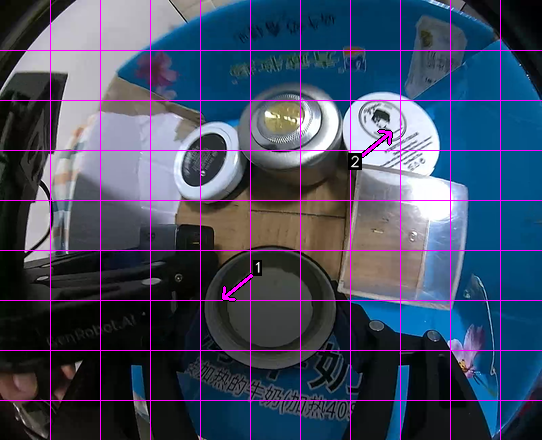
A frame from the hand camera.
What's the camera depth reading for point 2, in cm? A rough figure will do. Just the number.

10

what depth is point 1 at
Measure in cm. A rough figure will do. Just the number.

10

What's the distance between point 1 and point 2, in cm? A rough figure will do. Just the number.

14

